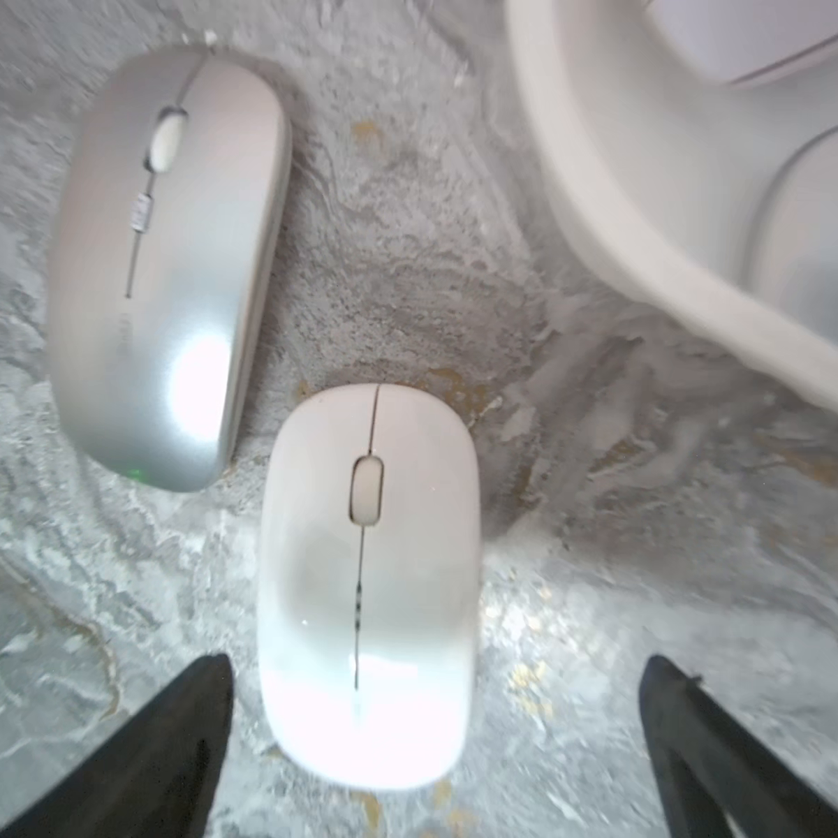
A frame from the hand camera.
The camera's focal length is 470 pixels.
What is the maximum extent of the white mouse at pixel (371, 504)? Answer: Around 100 millimetres.
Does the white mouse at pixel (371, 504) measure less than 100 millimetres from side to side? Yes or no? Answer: Yes.
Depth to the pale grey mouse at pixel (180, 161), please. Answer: Around 112 millimetres.
